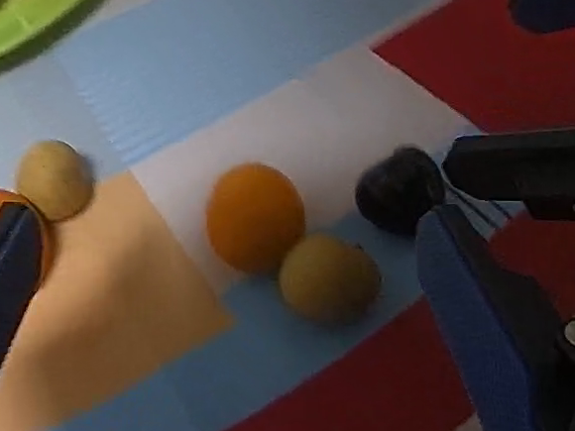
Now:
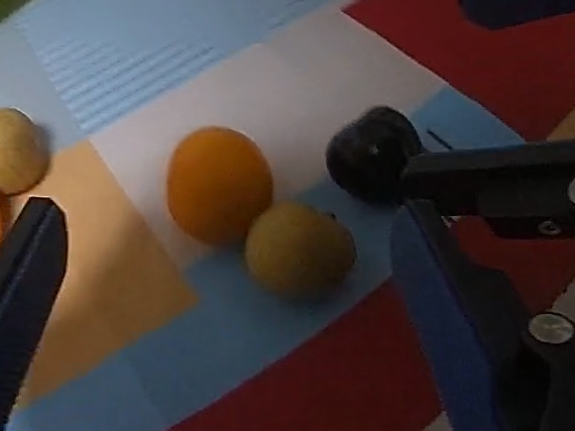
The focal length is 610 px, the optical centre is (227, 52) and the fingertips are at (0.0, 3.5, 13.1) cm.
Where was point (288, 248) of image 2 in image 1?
[319, 277]
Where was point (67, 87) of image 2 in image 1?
[108, 120]
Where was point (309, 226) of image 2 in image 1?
[338, 257]
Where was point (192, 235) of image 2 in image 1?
[229, 263]
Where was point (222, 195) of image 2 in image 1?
[257, 227]
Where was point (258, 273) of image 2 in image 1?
[290, 300]
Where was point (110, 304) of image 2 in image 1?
[151, 327]
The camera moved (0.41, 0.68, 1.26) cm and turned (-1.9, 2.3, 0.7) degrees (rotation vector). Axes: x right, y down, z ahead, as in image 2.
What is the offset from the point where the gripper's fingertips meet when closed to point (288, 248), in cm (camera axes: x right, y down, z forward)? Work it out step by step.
Same point in image 1: (319, 277)
Lens distortion: too large to triangulate
Estimated depth: about 14.3 cm
Right of the camera: about 1.5 cm
Down from the camera: about 4.8 cm
From the fingertips = (right, down, depth) - fingertips = (1.5, 4.8, 14.3) - (0.0, 3.5, 13.1) = (1.5, 1.3, 1.2) cm
Between the fingers? maybe
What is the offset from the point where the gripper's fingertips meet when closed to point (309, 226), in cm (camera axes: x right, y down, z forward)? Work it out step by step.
Same point in image 1: (338, 257)
Lens distortion: too large to triangulate
Estimated depth: about 14.6 cm
Right of the camera = (x - centre x) * depth / focal length = (309 - 227) * 14.6 / 610 = 2.0 cm
Down from the camera = (y - centre y) * depth / focal length = (226 - 52) * 14.6 / 610 = 4.2 cm
From the fingertips = (right, down, depth) - fingertips = (2.0, 4.2, 14.6) - (0.0, 3.5, 13.1) = (2.0, 0.7, 1.5) cm
Between the fingers? maybe
